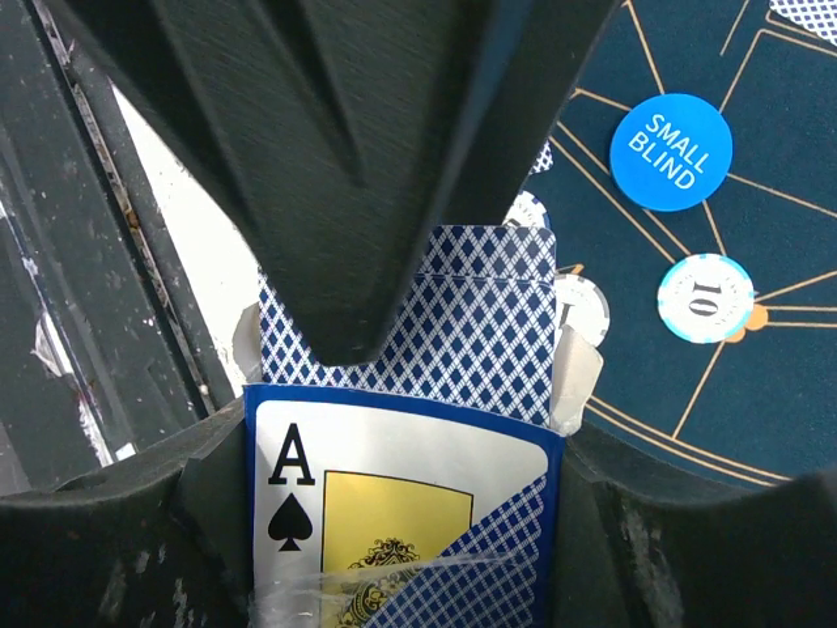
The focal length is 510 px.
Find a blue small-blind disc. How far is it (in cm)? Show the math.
Pixel: (672, 143)
Edges: (611, 153), (731, 153)
Size in the image = 731 - 611 = 120 px
Real size ≈ 5.0 cm
Distance from the camera = focal length × real size / size in the image = 510 × 5.0 / 120 = 21.2 cm
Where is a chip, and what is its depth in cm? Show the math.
Pixel: (704, 295)
Edges: (658, 298), (753, 298)
Size in the image = 753 - 658 = 95 px
Real size ≈ 4.0 cm
Distance from the camera = focal length × real size / size in the image = 510 × 4.0 / 95 = 21.5 cm
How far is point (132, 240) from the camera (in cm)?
29.0
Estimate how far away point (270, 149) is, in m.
0.064
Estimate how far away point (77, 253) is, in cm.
29.1
